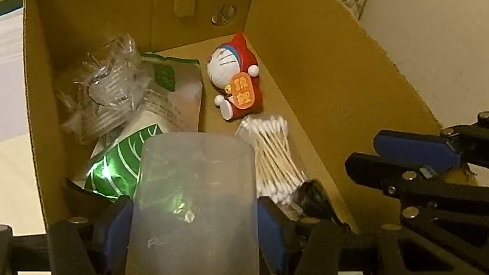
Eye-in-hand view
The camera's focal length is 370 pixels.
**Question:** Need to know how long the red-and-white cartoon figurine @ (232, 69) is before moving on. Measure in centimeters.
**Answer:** 6.7 centimeters or so.

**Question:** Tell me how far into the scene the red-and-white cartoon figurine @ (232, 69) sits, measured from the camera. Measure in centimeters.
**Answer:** 32.3 centimeters or so.

